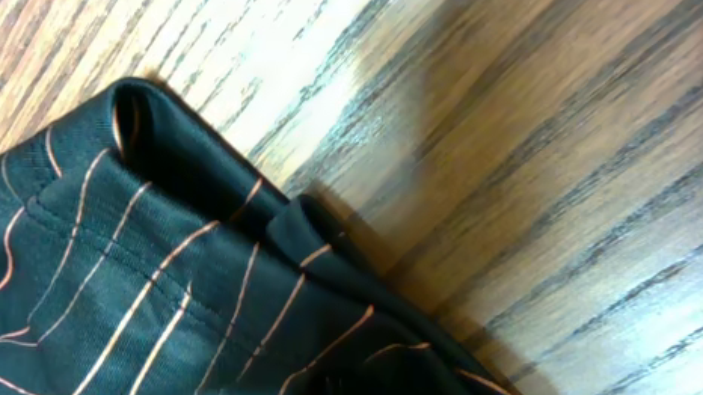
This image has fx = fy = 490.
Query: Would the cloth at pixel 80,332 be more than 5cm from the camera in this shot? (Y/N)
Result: Y.
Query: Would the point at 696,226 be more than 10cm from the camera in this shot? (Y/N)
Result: N.
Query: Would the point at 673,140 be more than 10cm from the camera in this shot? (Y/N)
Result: N.
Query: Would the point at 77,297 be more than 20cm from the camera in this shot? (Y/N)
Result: N.
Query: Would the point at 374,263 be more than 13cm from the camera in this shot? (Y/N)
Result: N.
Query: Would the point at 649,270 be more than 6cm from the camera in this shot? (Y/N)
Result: Y.
